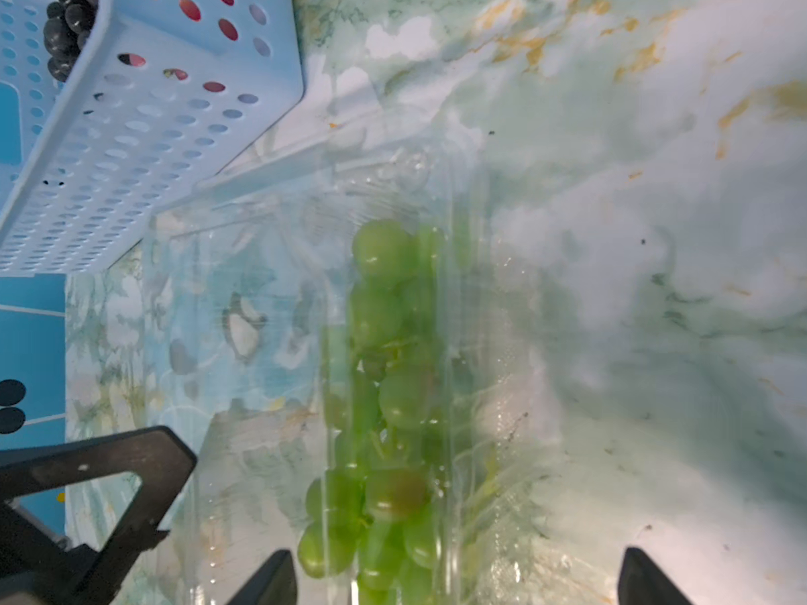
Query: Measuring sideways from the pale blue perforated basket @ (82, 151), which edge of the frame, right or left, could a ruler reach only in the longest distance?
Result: right
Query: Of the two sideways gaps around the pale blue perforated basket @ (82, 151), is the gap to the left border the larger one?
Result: no
